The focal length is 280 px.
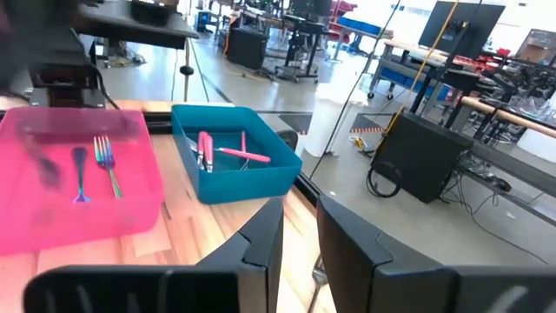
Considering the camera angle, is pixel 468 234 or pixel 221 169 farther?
pixel 468 234

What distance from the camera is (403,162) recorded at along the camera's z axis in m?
2.295

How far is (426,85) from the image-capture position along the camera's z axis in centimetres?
286.5

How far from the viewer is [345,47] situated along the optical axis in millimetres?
5192

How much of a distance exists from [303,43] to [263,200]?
4.600m

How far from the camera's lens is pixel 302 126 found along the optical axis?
3.027 meters

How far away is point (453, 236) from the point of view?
78.17 inches

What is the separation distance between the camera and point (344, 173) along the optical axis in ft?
7.920

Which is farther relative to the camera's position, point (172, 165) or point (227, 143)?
point (227, 143)

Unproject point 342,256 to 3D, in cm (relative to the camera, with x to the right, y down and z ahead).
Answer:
(1.9, 2.8, 7.9)

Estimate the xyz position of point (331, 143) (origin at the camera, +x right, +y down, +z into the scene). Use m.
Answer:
(0.503, -0.134, 2.545)

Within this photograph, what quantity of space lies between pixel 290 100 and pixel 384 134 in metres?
1.612

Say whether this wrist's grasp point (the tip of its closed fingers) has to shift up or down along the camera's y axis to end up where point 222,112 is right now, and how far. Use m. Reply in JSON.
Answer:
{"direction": "up", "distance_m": 0.121}

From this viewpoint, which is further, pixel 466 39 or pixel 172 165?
pixel 466 39

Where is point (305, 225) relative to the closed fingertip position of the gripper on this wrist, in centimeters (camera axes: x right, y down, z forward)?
(3.8, 9.2, 34.9)

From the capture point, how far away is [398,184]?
219.6 centimetres

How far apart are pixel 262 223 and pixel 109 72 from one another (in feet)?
11.589

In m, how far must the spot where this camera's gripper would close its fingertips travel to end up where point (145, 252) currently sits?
0.306

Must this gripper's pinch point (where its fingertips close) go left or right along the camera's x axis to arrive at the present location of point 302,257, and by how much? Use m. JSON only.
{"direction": "right", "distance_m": 0.027}

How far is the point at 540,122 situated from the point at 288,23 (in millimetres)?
3500

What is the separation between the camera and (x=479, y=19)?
2.320m

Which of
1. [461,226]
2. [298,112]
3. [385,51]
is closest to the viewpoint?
[461,226]

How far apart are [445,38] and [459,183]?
52.17 inches

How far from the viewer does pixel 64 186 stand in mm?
403

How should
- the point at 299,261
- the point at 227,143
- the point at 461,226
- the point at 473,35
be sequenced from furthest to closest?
the point at 473,35 → the point at 461,226 → the point at 227,143 → the point at 299,261

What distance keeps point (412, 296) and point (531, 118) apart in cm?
269.5

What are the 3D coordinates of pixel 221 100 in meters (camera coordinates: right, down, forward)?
(-0.601, -0.639, 3.131)
